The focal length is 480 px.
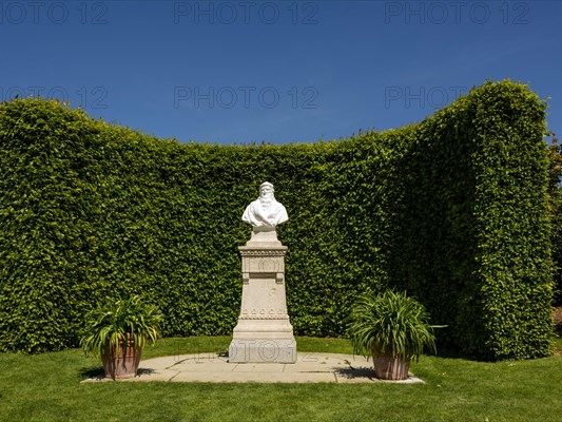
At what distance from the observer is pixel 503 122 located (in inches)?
334

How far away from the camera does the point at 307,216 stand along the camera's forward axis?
1145 cm

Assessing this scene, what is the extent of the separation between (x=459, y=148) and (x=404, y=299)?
3660 mm

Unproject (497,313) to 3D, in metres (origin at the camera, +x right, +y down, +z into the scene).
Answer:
(3.66, 1.74, 8.18)

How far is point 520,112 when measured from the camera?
27.9 feet

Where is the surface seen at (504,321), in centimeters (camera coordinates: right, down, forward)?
(378, 187, 819)

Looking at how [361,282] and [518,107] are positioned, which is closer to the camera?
[518,107]

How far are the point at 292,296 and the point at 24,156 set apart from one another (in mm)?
6366

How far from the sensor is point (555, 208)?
13858 mm

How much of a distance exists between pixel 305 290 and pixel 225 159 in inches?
145

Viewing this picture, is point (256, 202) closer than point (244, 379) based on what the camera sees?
No

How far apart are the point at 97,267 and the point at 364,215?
5921 mm

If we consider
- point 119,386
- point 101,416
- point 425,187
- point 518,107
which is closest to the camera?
point 101,416

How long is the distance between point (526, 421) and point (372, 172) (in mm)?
6744

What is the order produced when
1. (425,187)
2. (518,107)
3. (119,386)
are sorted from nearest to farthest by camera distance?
(119,386)
(518,107)
(425,187)

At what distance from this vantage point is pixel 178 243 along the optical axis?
11232mm

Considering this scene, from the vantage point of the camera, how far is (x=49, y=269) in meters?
9.20

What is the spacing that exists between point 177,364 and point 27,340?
309 centimetres

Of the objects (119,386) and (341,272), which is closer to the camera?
(119,386)

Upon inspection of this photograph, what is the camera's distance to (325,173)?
37.5 feet

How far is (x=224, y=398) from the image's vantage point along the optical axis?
5706 mm

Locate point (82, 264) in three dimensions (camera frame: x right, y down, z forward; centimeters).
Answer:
(-406, 109, 984)

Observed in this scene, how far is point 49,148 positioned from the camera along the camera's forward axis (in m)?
9.45
